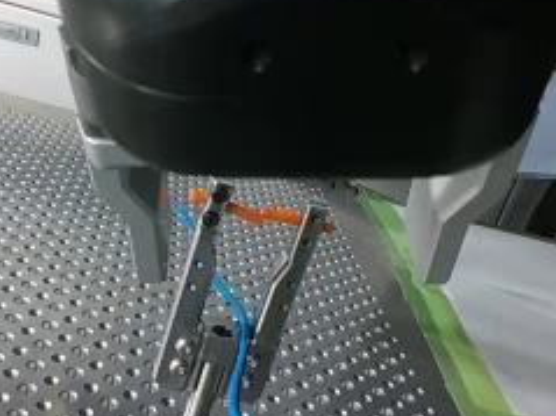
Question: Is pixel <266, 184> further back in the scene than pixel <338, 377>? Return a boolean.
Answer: true

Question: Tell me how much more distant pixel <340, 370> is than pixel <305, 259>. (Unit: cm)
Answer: 25.4 centimeters farther.

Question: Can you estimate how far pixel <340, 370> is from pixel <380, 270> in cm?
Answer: Around 19.3 centimeters.

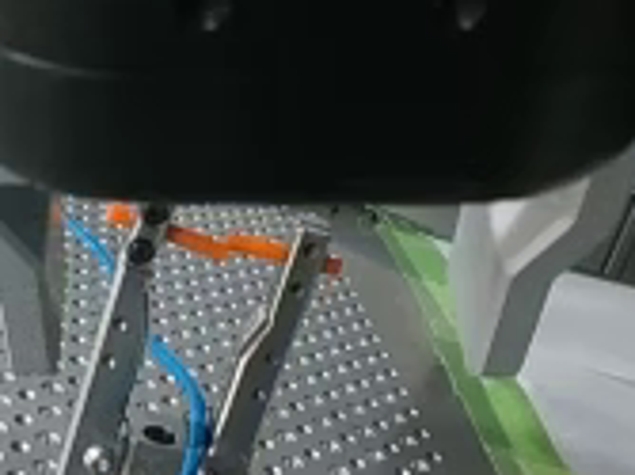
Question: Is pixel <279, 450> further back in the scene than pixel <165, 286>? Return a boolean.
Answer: false

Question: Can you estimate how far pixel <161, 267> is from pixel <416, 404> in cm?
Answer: Around 15.9 centimeters.

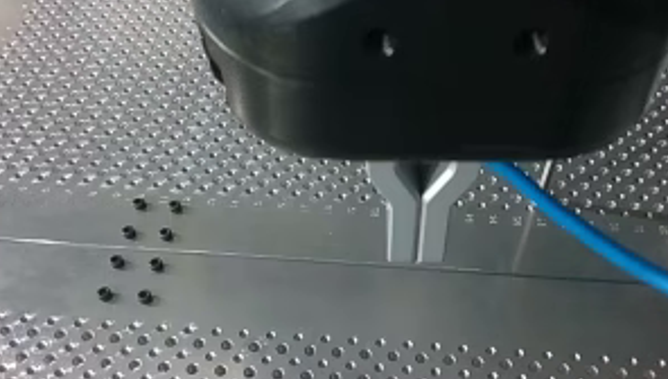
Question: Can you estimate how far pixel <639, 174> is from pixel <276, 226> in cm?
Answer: Around 32.4 centimeters.

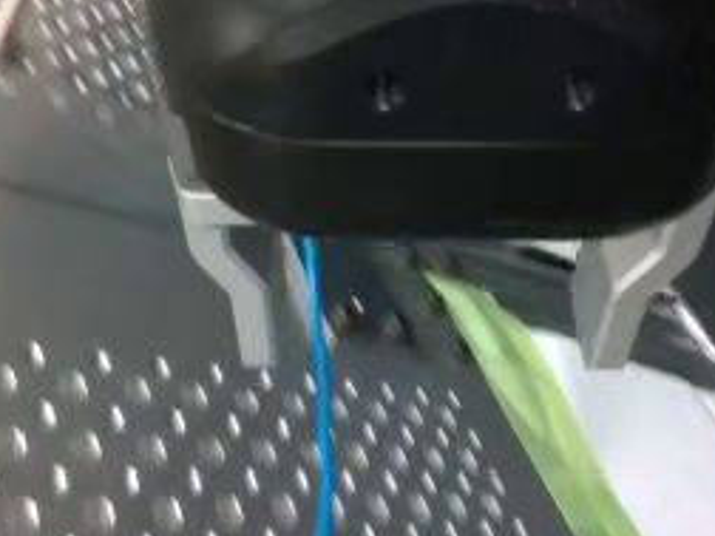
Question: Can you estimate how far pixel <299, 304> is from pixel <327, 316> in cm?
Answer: Around 1.2 centimeters.

